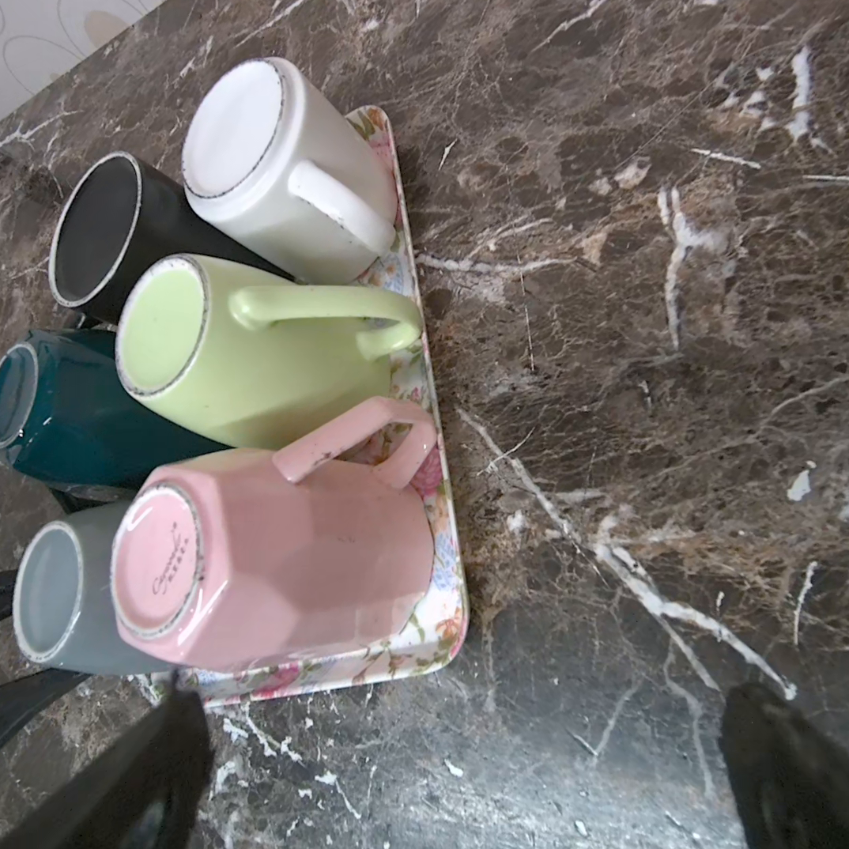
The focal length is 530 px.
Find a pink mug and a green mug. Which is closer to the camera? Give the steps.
Pink mug: at (273, 552), depth ≈ 16.8 cm
Green mug: at (251, 355), depth ≈ 21.3 cm
Comparison: 16.8 < 21.3
Closer: pink mug
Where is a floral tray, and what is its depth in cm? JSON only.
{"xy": [420, 648], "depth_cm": 24.3}
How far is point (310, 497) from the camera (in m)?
0.188
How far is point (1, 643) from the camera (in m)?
0.418
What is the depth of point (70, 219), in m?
0.284
